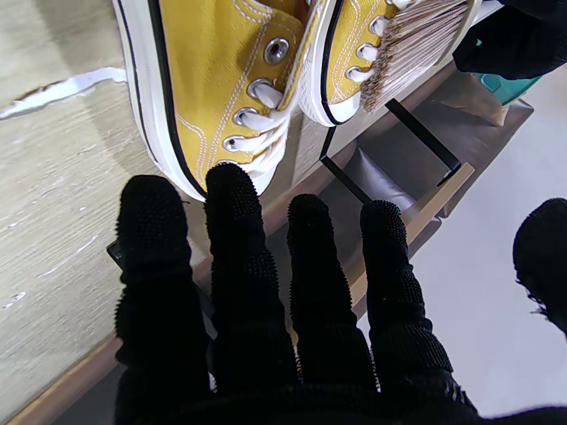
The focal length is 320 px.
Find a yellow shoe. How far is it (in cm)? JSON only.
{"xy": [212, 52], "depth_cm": 11.4}
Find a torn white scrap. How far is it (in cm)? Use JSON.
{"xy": [71, 87], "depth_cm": 13.3}
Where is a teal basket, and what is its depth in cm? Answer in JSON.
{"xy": [507, 89], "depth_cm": 40.3}
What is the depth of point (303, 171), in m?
0.499
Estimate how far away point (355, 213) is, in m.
0.542
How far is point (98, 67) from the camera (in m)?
0.135
